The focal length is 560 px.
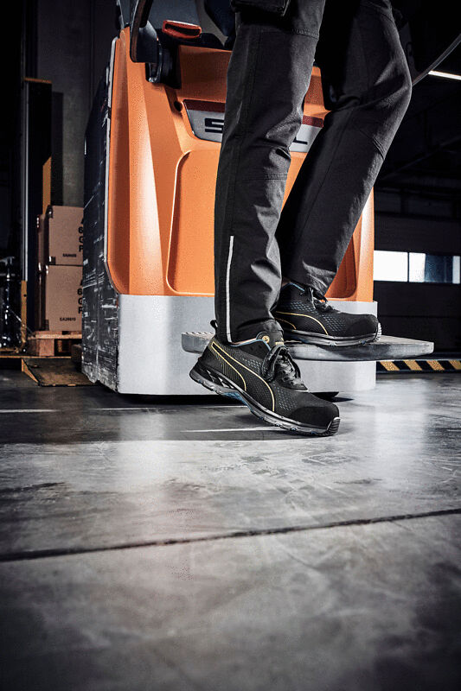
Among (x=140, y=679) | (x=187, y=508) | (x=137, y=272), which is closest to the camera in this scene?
(x=140, y=679)

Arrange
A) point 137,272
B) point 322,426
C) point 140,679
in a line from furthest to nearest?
point 137,272 > point 322,426 > point 140,679

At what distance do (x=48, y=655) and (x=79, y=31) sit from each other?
8005mm

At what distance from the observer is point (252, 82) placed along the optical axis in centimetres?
143

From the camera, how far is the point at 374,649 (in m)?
0.49

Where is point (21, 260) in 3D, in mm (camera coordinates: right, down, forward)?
(-2933, -1194, 7863)

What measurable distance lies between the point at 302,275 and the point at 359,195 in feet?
0.95

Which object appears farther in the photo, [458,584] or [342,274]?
[342,274]

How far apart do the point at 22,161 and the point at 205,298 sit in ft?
24.0

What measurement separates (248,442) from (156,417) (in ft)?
1.67

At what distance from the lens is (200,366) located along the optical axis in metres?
1.62

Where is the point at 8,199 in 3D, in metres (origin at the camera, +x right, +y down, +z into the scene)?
(-7.93, -5.23, 20.02)

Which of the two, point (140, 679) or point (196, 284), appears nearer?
point (140, 679)

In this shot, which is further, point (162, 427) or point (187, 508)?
point (162, 427)

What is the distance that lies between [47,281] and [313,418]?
458cm

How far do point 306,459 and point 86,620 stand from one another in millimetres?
751

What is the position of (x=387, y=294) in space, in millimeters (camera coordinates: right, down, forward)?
(4878, -1577, 17484)

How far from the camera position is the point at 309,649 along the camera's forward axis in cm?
49

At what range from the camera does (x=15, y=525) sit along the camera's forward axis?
2.53ft

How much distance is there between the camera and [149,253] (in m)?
2.10

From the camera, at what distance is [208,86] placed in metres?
2.13

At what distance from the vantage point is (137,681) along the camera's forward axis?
1.47 ft

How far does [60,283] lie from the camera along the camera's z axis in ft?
18.1
